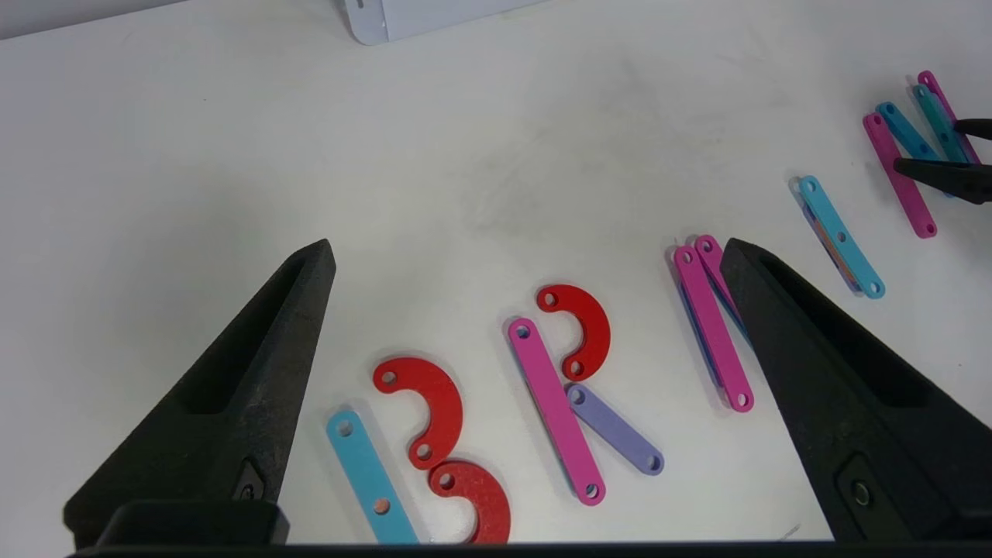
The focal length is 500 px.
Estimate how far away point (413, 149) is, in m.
0.356
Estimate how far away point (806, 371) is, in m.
0.093
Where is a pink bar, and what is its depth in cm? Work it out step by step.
Pixel: (549, 396)
Opposite edges: (517, 319), (596, 504)
Apparent span = √((596 - 517)² + (504 - 319)²) = 201 px
True span ≈ 13.1 cm
Depth = focal length · true span / apparent span = 500 · 13.1 / 201 = 32.6 cm
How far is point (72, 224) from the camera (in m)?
0.294
